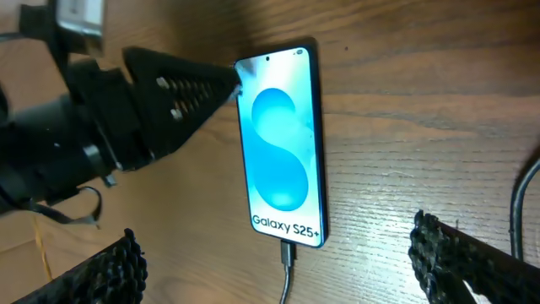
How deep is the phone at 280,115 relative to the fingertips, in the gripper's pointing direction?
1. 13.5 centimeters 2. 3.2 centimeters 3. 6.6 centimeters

1

